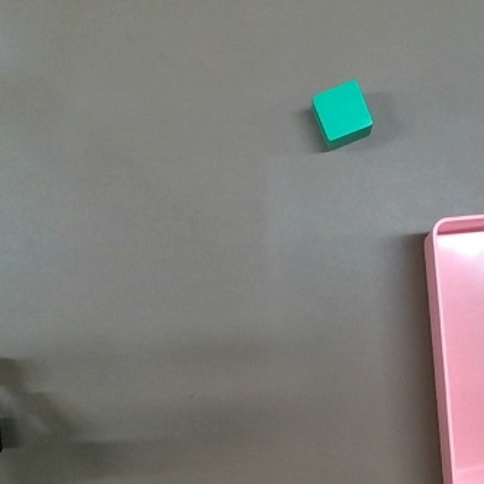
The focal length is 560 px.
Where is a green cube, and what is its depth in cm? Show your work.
Pixel: (339, 107)
Edges: (332, 89), (353, 141)
Size in pixels = √((353 - 332)² + (141 - 89)²) = 56 px
Real size ≈ 5.6 cm
Depth = focal length × real size / size in pixels = 560 × 5.6 / 56 = 56.0 cm
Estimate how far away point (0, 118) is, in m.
0.619
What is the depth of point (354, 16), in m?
0.605
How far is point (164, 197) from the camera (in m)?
0.625
